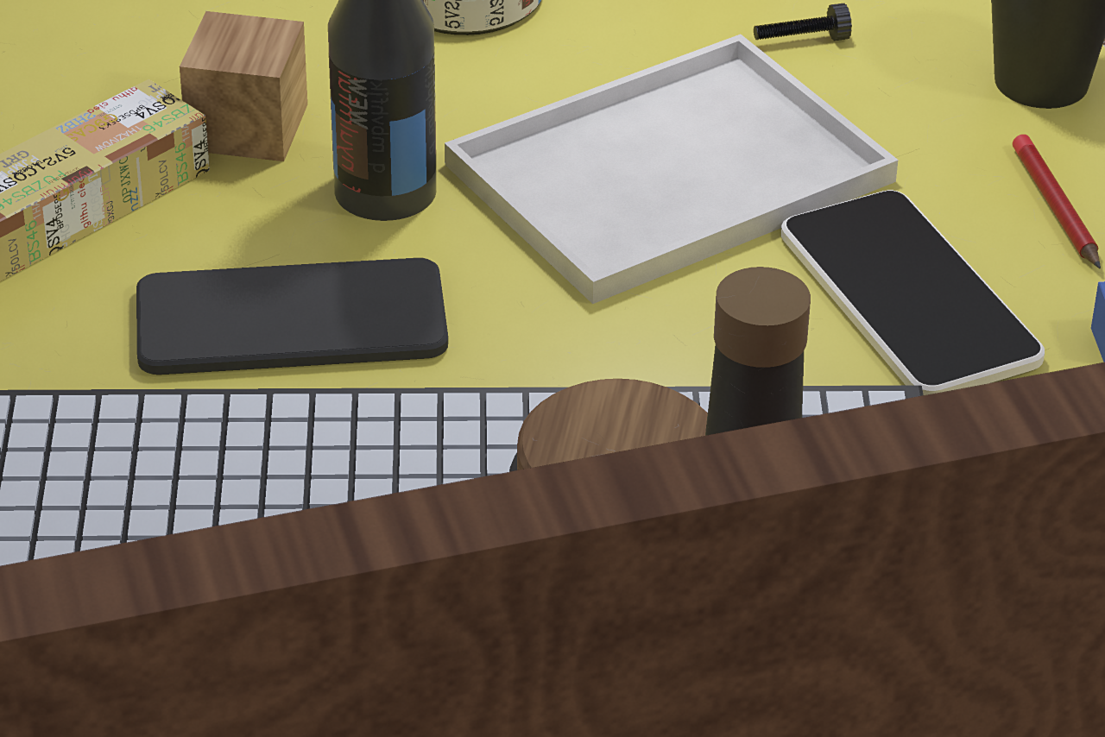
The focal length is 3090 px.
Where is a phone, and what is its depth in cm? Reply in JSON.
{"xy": [290, 316], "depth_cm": 143.3}
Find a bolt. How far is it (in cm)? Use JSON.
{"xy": [830, 23], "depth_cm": 162.2}
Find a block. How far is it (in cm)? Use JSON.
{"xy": [247, 83], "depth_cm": 151.4}
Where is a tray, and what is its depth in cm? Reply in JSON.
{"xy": [667, 166], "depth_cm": 153.7}
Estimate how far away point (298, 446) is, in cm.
135.0
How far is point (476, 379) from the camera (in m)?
1.41
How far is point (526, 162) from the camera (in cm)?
153.8
